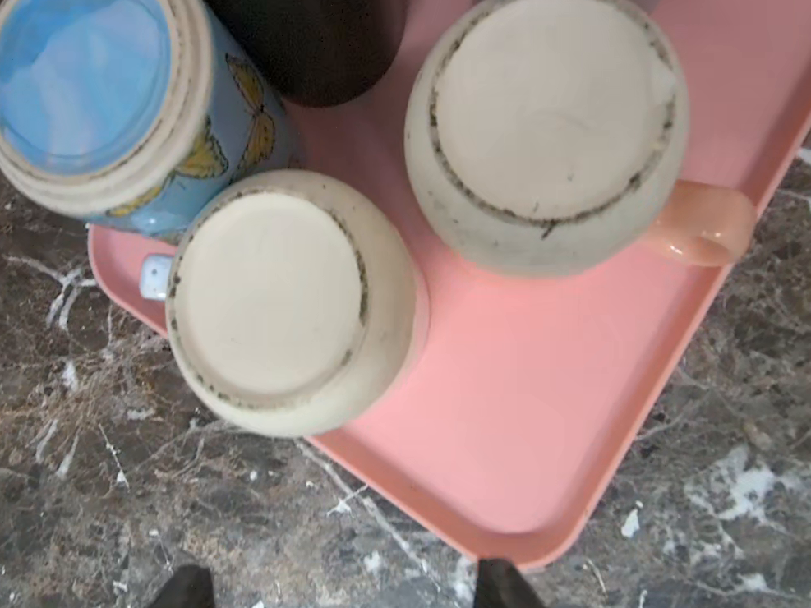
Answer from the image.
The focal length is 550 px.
Measuring sideways from the cream mug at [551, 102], which edge of the frame, left or right, could a ruler reach only in the longest distance?
=> left
Relative to the gripper, which way, right or left in the camera view, is the cream mug's sideways misalignment?
=> right
